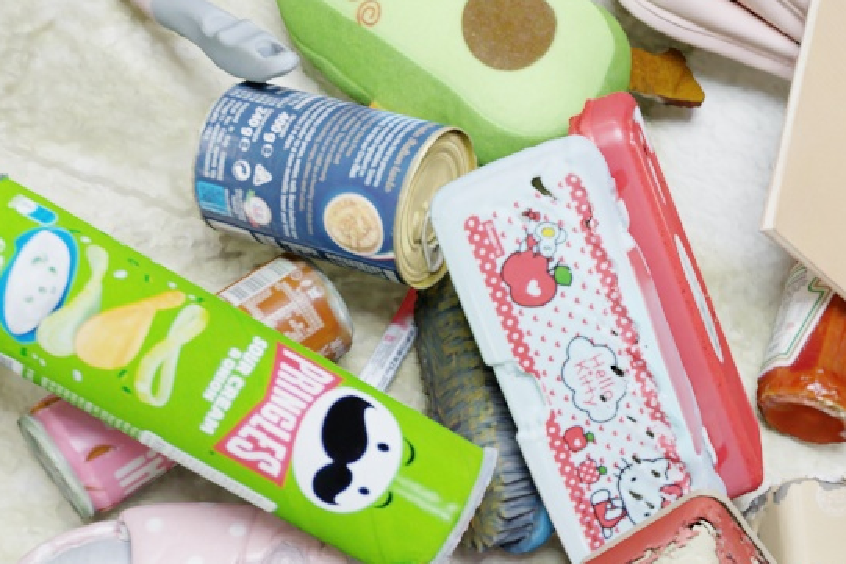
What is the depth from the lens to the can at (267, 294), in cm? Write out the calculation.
Opposite edges: (49, 474), (333, 285)
Real size across the view ≈ 15.7 cm
Size in the image = √((333 - 49)² + (474 - 285)²) = 341 px
Focal length ≈ 1430 px
Depth = focal length × real size / size in the image = 1430 × 15.7 / 341 = 65.8 cm
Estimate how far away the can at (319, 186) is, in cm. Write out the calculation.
Opposite edges: (219, 97), (472, 170)
Real size across the view ≈ 12.1 cm
Size in the image = √((472 - 219)² + (170 - 97)²) = 263 px
Depth = focal length × real size / size in the image = 1430 × 12.1 / 263 = 65.8 cm
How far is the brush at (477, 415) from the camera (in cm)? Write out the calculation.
Opposite edges: (420, 291), (518, 554)
Real size across the view ≈ 13.7 cm
Size in the image = √((518 - 420)² + (554 - 291)²) = 281 px
Depth = focal length × real size / size in the image = 1430 × 13.7 / 281 = 69.7 cm
